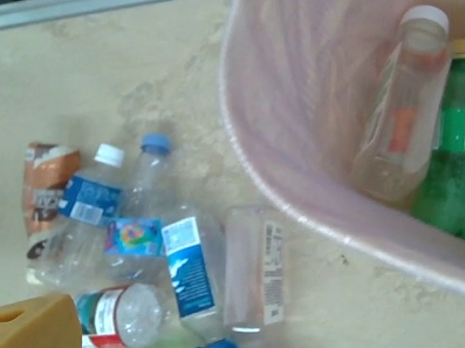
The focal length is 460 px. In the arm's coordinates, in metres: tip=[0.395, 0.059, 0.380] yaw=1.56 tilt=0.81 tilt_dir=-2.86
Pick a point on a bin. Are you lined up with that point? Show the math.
Bin: pixel (254, 107)
Where the gripper would land if it went straight down: (405, 299)
Offset right in the image ~ -0.041 m
Offset up in the image ~ 0.084 m
Image right, in the arm's axes = (cos(yaw), sin(yaw)) = (cos(1.56), sin(1.56)) = (0.011, 1.000)
Image up, in the arm's axes = (-sin(yaw), cos(yaw)) = (-1.000, 0.011)
Move = offset right * image right + offset up * image up = -0.041 * (0.011, 1.000) + 0.084 * (-1.000, 0.011) = (-0.084, -0.040) m
Goal = tip + move = (0.395, 0.059) + (-0.084, -0.040) = (0.311, 0.019) m
Length of the move = sqrt((-0.084)**2 + (-0.040)**2) = 0.093 m
Lined up (within 0.02 m)? 0.093 >= 0.02, so no
